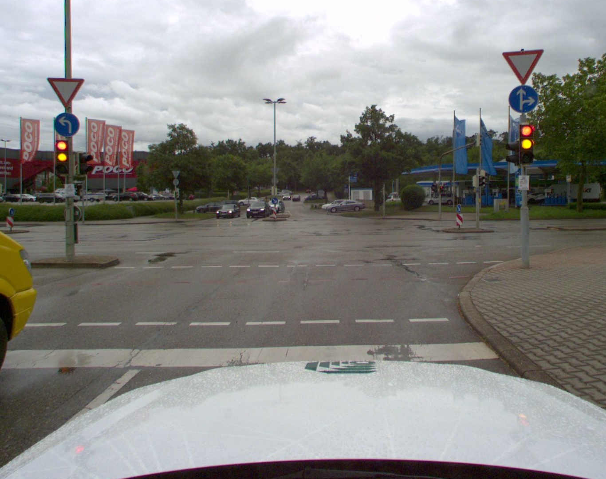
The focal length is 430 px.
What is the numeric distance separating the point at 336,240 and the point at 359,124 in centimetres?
3214

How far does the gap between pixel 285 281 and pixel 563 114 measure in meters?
31.7

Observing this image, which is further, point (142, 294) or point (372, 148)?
point (372, 148)

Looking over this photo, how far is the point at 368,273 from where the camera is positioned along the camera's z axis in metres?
9.30

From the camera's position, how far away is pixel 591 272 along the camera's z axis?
7.76 m

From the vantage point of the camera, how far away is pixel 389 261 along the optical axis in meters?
11.0

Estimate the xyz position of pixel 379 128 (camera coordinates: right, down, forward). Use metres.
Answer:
(8.02, -11.37, 43.31)

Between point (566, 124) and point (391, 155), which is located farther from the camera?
point (391, 155)

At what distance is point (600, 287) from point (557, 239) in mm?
10295

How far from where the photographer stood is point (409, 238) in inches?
678

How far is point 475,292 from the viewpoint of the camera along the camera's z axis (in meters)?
6.81

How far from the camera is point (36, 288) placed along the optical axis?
446 cm

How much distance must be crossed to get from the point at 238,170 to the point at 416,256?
192 ft

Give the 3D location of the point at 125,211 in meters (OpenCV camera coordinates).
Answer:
(-16.76, -2.83, 42.30)

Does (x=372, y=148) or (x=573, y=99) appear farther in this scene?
(x=372, y=148)

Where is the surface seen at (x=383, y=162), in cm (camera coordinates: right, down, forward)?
(845, -793, 4388)

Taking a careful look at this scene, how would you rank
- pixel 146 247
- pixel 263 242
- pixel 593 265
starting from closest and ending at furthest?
pixel 593 265 < pixel 146 247 < pixel 263 242

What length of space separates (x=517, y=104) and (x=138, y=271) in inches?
360

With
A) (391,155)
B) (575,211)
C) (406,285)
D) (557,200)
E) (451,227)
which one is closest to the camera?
(406,285)

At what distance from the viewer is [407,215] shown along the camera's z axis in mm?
39686

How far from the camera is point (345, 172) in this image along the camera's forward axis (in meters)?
46.1

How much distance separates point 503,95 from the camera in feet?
28.3

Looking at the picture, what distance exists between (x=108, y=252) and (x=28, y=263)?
414 inches
